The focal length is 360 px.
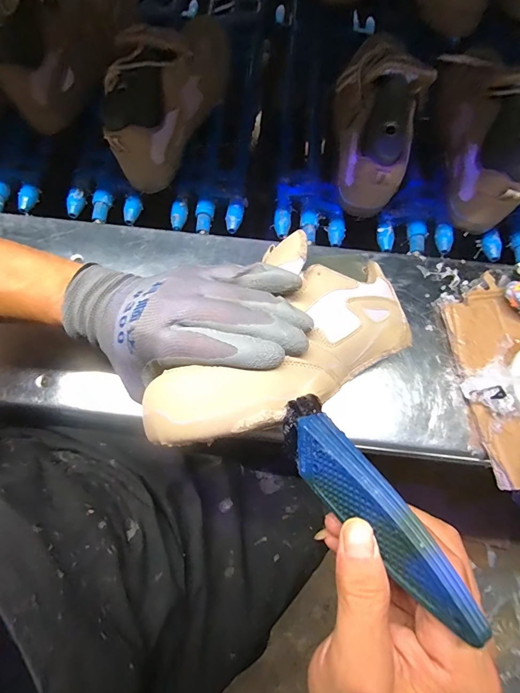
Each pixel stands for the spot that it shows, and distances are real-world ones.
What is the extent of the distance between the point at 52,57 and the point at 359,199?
43.7 cm

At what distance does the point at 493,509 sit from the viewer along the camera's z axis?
2.873 feet

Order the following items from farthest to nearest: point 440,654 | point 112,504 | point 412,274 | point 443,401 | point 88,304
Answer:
point 412,274 → point 443,401 → point 112,504 → point 88,304 → point 440,654

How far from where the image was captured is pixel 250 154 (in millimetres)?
506

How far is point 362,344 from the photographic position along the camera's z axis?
29.6cm

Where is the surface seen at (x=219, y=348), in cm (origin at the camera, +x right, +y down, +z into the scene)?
(-2.4, 0.1, 21.6)

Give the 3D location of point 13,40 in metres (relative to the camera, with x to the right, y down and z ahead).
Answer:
(-0.308, -0.382, 0.451)

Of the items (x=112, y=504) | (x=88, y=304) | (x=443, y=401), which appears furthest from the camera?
(x=443, y=401)

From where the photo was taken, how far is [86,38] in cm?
47.4

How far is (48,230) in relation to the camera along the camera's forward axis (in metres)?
0.44

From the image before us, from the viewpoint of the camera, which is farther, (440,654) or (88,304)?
(88,304)

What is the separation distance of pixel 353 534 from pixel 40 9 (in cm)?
64.8

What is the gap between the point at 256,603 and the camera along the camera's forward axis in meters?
0.42

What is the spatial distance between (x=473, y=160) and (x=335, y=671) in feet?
1.65

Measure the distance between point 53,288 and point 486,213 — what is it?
0.47m

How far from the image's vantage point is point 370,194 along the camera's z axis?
447 mm

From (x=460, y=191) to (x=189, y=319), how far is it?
1.320 ft

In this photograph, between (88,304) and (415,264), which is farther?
(415,264)

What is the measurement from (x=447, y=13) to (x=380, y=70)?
0.847ft

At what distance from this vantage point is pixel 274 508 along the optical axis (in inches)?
19.34

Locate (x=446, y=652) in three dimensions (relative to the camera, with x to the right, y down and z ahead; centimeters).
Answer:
(7.9, 13.1, 15.4)

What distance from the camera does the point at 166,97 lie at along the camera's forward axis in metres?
0.42

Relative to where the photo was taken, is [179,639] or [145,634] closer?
[145,634]
